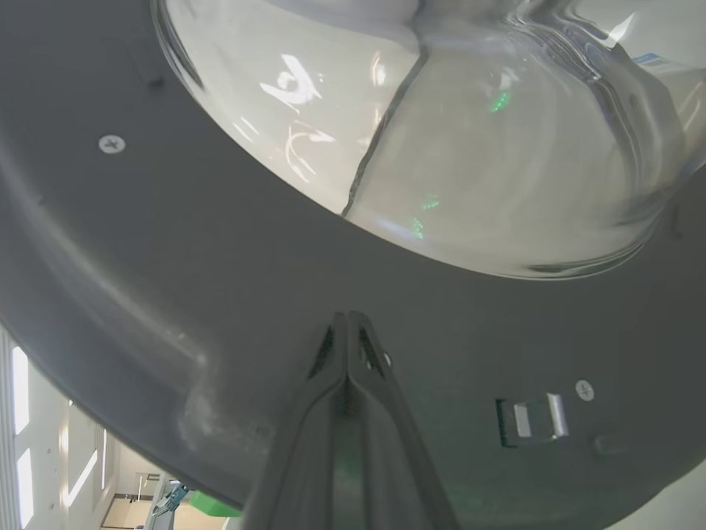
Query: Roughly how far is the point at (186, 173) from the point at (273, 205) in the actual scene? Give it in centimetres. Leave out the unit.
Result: 2.7
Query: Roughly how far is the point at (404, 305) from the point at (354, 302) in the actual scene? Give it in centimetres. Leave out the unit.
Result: 1.6
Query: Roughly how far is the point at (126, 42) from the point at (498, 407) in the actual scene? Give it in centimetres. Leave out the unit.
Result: 16.0
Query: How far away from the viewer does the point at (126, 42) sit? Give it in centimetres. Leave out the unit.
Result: 10.9
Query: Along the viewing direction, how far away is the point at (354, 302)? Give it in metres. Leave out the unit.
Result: 0.105
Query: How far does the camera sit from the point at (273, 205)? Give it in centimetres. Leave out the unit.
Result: 11.1
